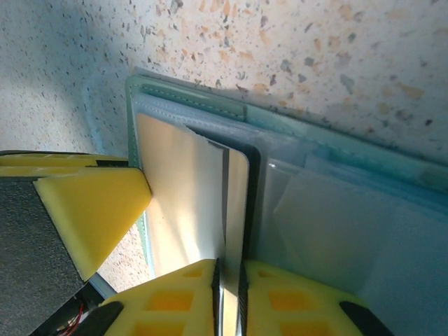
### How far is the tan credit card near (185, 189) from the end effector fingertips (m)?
0.03

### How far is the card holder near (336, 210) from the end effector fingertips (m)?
0.05

